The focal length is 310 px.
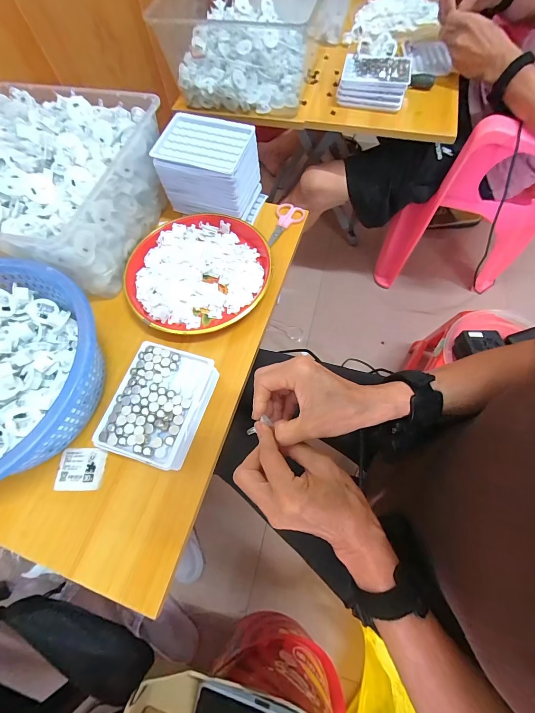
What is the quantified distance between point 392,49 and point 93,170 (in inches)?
28.76

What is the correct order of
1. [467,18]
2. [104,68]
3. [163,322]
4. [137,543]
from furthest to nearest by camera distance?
[104,68], [467,18], [163,322], [137,543]

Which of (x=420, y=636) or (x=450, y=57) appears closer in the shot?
(x=420, y=636)

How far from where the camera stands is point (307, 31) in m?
0.676

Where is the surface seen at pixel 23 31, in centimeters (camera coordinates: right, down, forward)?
(-49.9, -66.4, 62.4)

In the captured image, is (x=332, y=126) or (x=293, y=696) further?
(x=332, y=126)

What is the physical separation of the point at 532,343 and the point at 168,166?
0.502 meters

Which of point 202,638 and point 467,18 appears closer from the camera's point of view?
point 467,18

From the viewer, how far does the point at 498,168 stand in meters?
0.668

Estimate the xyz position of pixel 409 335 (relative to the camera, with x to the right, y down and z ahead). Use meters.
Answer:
(0.444, -0.065, 0.957)

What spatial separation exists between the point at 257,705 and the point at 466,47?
1.082m

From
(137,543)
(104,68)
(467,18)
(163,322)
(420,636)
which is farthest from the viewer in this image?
(104,68)

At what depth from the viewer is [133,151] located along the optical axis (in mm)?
430

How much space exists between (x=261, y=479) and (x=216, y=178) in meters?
0.404

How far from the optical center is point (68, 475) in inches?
14.64

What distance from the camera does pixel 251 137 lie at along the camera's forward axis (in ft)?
1.480

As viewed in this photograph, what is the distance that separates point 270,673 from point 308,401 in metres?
0.494

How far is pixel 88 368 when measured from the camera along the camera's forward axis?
0.356 m

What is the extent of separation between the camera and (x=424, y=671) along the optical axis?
224mm

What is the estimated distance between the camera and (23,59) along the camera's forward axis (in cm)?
65.0

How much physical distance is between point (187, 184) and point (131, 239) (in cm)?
12.0

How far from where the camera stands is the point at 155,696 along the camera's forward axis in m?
0.407

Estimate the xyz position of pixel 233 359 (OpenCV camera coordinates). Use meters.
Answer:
(-0.049, 0.004, 0.437)
